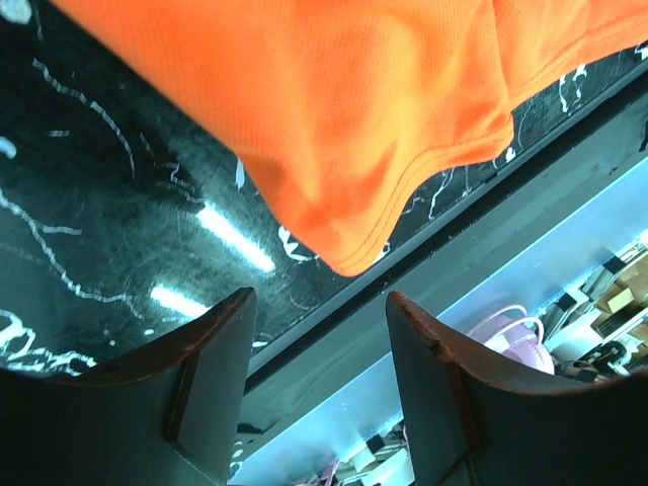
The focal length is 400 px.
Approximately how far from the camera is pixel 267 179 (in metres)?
0.135

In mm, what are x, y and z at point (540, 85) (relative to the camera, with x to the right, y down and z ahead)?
(100, -75, 182)

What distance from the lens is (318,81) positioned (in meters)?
0.122

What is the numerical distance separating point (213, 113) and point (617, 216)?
55.7 cm

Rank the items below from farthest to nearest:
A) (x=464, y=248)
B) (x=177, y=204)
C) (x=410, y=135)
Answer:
(x=464, y=248)
(x=410, y=135)
(x=177, y=204)

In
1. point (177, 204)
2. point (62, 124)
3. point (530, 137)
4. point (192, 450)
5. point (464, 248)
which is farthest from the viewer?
point (464, 248)

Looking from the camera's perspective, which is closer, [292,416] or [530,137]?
[530,137]

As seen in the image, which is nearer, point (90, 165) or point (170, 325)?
point (90, 165)

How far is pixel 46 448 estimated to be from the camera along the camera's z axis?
4.5cm

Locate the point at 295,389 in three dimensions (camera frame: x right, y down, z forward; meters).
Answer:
(-0.025, 0.117, 0.324)

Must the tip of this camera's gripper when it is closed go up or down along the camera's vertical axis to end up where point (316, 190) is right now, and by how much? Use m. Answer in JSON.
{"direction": "up", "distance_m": 0.040}

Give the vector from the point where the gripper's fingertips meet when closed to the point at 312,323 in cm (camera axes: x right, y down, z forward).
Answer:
(-0.7, 3.2, 11.6)

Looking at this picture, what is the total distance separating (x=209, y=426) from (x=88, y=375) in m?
0.035

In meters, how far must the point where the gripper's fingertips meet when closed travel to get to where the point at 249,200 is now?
0.047

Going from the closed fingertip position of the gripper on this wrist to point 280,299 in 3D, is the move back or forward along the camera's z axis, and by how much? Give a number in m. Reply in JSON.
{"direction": "forward", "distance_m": 0.072}

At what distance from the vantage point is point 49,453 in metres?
0.045

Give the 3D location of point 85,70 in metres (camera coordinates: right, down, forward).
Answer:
(-0.060, -0.044, 0.097)

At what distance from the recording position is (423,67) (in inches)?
5.37

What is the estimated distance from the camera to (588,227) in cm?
45.9

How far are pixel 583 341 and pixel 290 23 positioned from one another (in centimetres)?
104.7

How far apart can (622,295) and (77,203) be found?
12.356ft

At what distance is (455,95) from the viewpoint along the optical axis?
0.154 metres

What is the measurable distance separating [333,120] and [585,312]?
0.917m

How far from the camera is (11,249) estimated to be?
0.391ft

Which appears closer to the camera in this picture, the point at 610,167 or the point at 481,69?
the point at 481,69

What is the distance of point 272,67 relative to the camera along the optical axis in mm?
113

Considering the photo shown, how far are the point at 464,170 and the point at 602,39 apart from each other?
8.4 cm
